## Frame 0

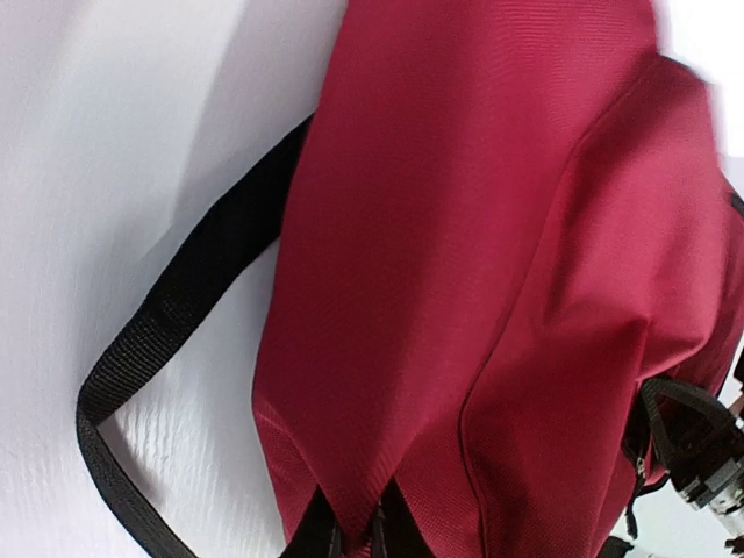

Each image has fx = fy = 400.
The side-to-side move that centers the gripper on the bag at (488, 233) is 4.1 cm to the right.
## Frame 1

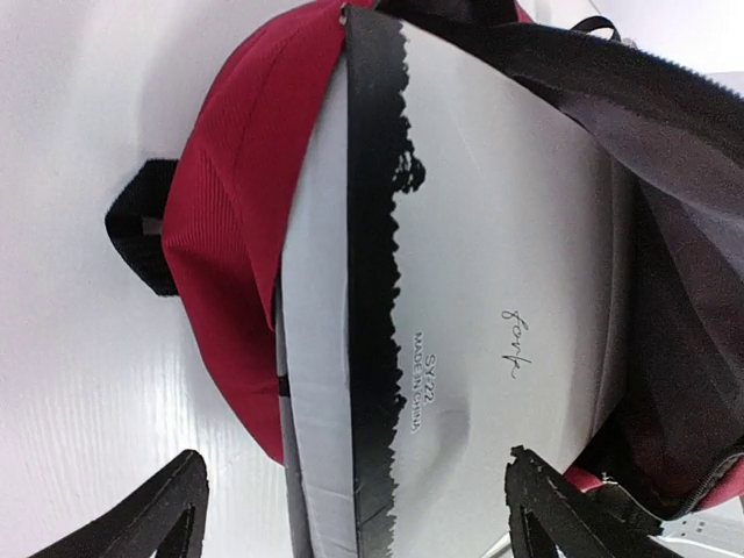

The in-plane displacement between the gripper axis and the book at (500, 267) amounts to 4.0 cm to the right and 4.1 cm up.
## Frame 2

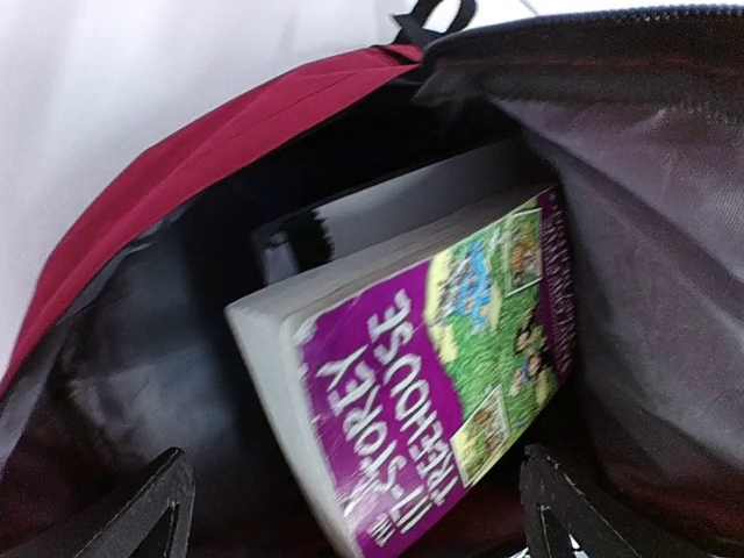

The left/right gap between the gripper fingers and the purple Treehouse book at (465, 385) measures 4.2 cm to the right.
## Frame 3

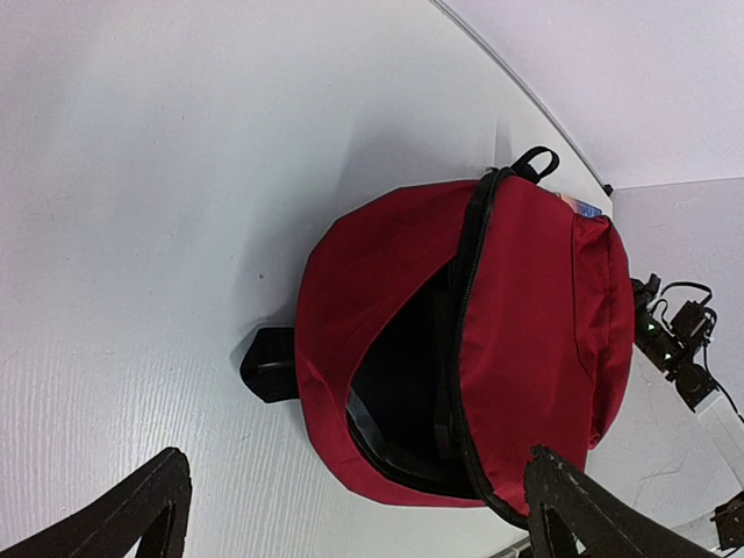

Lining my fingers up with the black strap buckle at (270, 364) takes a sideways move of 6.2 cm to the left.
